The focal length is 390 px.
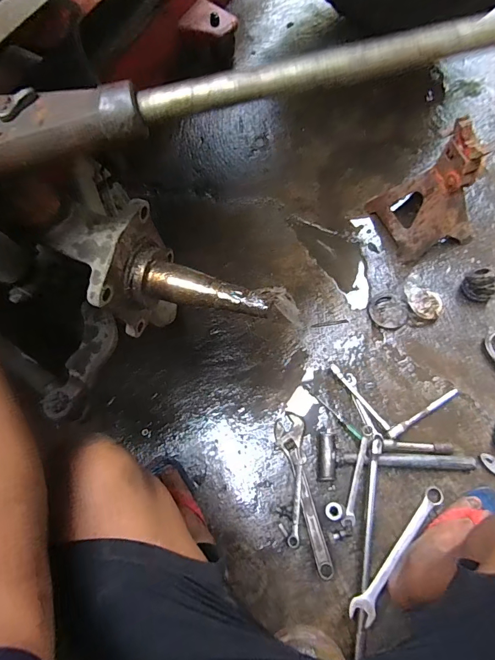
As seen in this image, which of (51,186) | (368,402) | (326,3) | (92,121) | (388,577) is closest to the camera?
(92,121)

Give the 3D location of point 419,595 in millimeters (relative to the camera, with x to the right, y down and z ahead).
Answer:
(275, 424, 618)

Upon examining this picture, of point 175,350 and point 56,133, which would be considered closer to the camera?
point 56,133

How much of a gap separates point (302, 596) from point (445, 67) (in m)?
1.381

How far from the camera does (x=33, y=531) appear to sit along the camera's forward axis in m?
0.271

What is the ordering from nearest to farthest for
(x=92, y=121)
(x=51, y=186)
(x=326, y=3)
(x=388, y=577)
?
(x=92, y=121) < (x=51, y=186) < (x=388, y=577) < (x=326, y=3)

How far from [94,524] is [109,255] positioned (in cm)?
24.2

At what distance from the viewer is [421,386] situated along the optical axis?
0.827 m

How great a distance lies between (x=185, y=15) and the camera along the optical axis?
3.309 feet

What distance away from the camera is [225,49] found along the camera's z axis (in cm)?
109.2

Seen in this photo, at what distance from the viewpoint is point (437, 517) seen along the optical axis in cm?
73.1

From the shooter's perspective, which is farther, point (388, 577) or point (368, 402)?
point (368, 402)

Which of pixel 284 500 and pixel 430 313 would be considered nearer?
pixel 284 500

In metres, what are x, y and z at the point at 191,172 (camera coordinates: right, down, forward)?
(-0.149, -0.419, 1.031)

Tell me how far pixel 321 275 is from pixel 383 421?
0.353m

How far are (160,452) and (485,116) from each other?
3.872 feet

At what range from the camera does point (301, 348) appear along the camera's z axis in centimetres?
85.5

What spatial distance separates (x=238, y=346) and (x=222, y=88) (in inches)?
24.66

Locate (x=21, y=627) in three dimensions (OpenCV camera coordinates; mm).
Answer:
(-141, 186, 241)

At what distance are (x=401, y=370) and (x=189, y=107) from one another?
72.0cm

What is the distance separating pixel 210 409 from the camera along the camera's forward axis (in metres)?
0.825

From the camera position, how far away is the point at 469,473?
76.6cm

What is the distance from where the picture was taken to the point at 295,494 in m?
0.759
